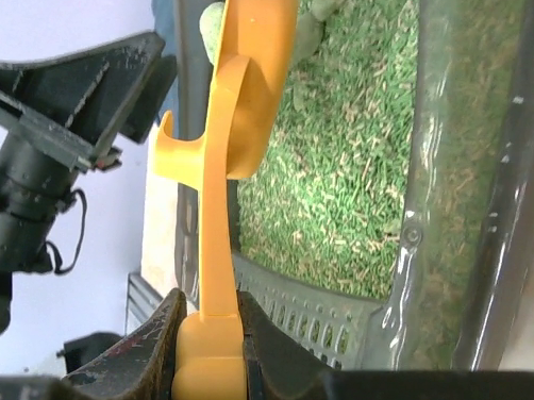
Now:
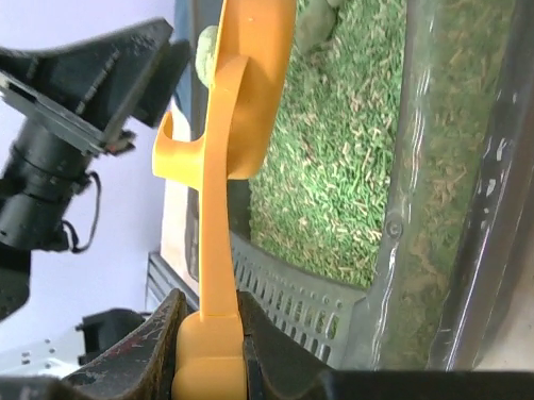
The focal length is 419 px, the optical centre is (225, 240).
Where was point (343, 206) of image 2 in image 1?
[341, 218]
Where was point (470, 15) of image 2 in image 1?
[483, 18]
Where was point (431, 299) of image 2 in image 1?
[450, 306]
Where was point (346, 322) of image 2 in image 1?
[358, 336]
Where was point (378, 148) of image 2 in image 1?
[378, 157]
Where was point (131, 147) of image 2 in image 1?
[118, 163]
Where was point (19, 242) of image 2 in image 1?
[0, 263]
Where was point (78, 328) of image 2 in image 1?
[59, 354]
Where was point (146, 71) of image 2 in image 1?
[136, 84]
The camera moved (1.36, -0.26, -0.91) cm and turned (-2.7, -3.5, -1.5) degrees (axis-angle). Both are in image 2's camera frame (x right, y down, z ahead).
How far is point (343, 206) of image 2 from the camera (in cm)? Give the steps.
Match in image 1: (341, 218)
Lens distortion: small
Without the rotation = (341, 218) rotated by (2.7, 3.5, 1.5) degrees = (370, 201)
Parallax in x = 370 - 343 = 27 px
Pixels from centre = 370 - 225 = 145 px
Depth = (focal length · move right - pixels from centre · move ahead) / parallax = (419 · 1.36 - 145 · (-0.91)) / 27 = (569.84 - (-131.95)) / 27 = 701.79 / 27 = 26.0 cm
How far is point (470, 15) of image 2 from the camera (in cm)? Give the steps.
Match in image 1: (483, 18)
Lens distortion: small
Without the rotation = (483, 18) rotated by (2.7, 3.5, 1.5) degrees = (534, -10)
Parallax in x = 534 - 470 = 64 px
Pixels from centre = 534 - 225 = 309 px
Depth = (focal length · move right - pixels from centre · move ahead) / parallax = (419 · 1.36 - 309 · (-0.91)) / 64 = (569.84 - (-281.19)) / 64 = 851.03 / 64 = 13.3 cm
